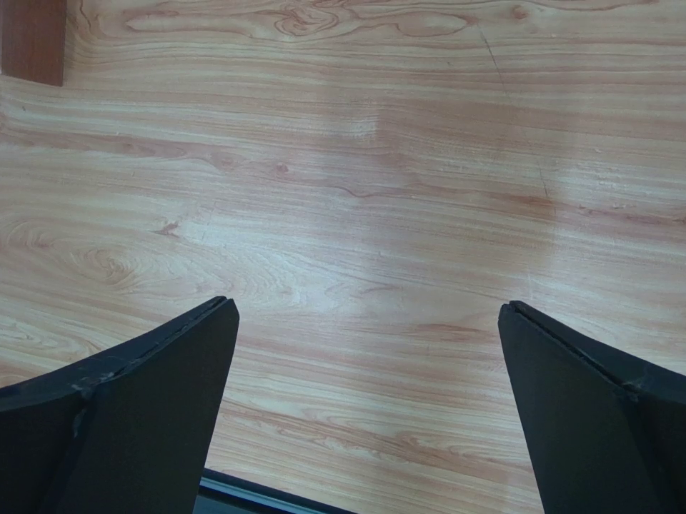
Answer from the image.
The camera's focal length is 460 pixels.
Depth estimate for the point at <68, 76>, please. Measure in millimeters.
382 mm
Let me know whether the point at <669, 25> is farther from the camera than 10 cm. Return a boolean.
true
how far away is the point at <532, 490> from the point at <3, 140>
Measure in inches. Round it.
20 in
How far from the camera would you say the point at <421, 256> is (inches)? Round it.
12 in
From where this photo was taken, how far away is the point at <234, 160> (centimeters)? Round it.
35 cm
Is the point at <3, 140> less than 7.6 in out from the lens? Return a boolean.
false
